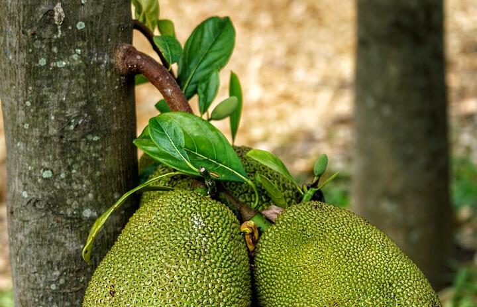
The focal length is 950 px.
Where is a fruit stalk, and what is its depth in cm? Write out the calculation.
Location: (153, 74)
Endpoints: (118, 48), (192, 112)
Size in pixels = √((192 − 118)² + (112 − 48)²) = 98 px
Real size ≈ 12.5 cm
Distance from the camera = focal length × real size ÷ size in pixels = 950 × 12.5 ÷ 98 = 121.2 cm
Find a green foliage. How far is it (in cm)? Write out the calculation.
Location: (191, 146)
Endpoints: (145, 129), (246, 173)
Size in pixels = √((246 − 145)² + (173 − 129)²) = 110 px
Real size ≈ 13.8 cm
Distance from the camera = focal length × real size ÷ size in pixels = 950 × 13.8 ÷ 110 = 119.2 cm
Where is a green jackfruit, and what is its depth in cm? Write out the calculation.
Location: (235, 187)
Endpoints: (141, 168), (296, 188)
Size in pixels = √((296 − 141)² + (188 − 168)²) = 156 px
Real size ≈ 20.8 cm
Distance from the camera = focal length × real size ÷ size in pixels = 950 × 20.8 ÷ 156 = 126.7 cm
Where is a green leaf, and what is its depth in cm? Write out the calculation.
Location: (114, 208)
Endpoints: (83, 248), (175, 172)
Size in pixels = √((175 − 83)² + (248 − 172)²) = 119 px
Real size ≈ 14.5 cm
Distance from the camera = focal length × real size ÷ size in pixels = 950 × 14.5 ÷ 119 = 115.8 cm
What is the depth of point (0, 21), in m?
1.189
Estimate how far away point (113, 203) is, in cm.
122.1
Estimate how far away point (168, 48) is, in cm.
127.9
